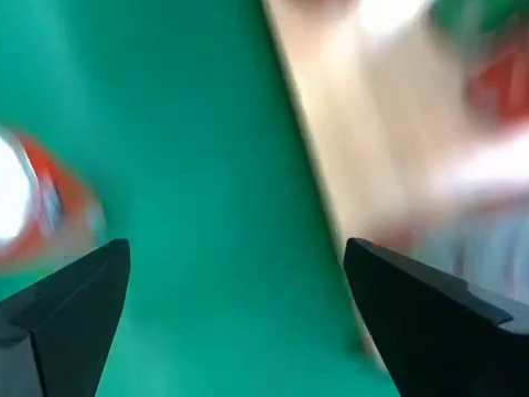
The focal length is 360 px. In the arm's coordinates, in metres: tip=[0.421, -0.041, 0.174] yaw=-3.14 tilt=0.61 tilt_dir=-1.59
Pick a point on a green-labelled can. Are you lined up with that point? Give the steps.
Green-labelled can: pixel (474, 22)
Going straight down, the gripper lands at: (221, 275)
Gap right in the image ~ 0.173 m
Gap up in the image ~ 0.170 m
Image right, in the arm's axes = (cos(yaw), sin(yaw)) = (cos(-3.14), sin(-3.14)) = (-1.000, -0.002)
Image up, in the arm's axes = (-sin(yaw), cos(yaw)) = (0.002, -1.000)
Move = gap right * image right + gap up * image up = 0.173 * (-1.000, -0.002) + 0.170 * (0.002, -1.000) = (-0.173, -0.170) m
New position = tip + move = (0.421, -0.041) + (-0.173, -0.170) = (0.248, -0.211) m
Length of the move = sqrt((-0.173)**2 + (-0.170)**2) = 0.243 m
Lined up (within 0.02 m)? 0.243 >= 0.02, so no
